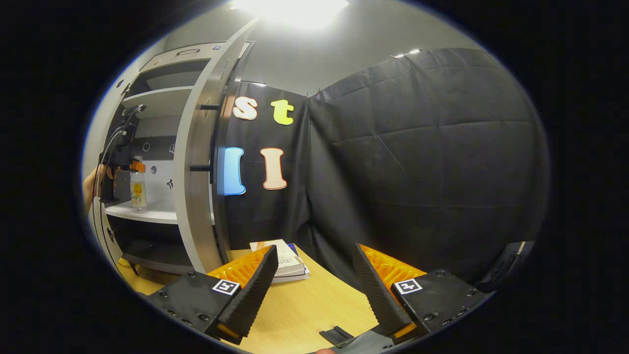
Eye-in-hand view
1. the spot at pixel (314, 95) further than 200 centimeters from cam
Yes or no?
No
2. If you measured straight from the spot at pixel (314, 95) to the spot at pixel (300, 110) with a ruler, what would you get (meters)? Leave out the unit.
0.201
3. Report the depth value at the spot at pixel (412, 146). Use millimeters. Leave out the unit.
583
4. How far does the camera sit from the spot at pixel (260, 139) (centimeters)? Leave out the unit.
91.9
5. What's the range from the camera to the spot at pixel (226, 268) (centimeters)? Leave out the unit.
8.7
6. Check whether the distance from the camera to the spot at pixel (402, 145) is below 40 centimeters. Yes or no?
No
